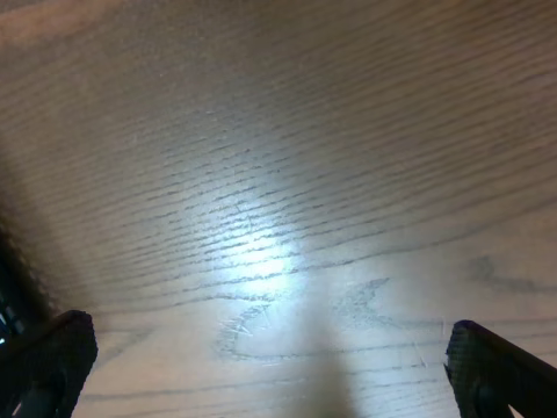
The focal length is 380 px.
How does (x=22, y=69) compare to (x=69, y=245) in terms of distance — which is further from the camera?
(x=69, y=245)

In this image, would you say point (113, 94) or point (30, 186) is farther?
point (30, 186)

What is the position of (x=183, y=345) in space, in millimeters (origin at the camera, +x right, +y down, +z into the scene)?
(-66, 96, 262)

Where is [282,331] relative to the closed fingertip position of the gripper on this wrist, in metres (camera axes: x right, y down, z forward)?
(0.005, 0.047, 0.157)

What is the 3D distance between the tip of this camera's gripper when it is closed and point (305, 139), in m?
0.124

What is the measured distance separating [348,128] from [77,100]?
142 millimetres

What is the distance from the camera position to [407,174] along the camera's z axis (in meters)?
0.200

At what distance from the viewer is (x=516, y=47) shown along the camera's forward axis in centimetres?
17.2

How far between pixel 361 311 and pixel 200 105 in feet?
0.519

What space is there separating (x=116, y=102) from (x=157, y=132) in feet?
0.083

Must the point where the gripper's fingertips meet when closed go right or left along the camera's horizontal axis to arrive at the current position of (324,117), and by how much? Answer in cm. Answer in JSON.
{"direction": "right", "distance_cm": 2.6}

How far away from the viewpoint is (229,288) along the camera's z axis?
0.784ft

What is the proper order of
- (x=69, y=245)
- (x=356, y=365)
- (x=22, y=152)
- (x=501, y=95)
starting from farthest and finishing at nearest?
(x=356, y=365)
(x=69, y=245)
(x=22, y=152)
(x=501, y=95)

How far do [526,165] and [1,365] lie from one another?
0.225 metres

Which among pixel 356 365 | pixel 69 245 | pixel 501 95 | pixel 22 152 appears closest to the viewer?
pixel 501 95

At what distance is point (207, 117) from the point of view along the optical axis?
0.194 m

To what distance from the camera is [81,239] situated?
230 millimetres

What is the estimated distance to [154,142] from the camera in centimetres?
20.1

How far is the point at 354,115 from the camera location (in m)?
0.189

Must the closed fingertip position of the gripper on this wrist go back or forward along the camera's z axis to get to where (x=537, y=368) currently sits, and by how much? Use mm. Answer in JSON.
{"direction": "back", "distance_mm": 26}

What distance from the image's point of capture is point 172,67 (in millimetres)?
184

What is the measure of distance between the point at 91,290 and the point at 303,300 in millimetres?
141

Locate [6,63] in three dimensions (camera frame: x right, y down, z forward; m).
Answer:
(-0.140, -0.075, 0.187)

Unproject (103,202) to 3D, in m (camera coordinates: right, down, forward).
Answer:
(-0.103, -0.004, 0.218)

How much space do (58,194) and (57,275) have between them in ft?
0.199

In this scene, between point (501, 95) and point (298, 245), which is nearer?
point (501, 95)

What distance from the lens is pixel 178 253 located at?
23.0cm
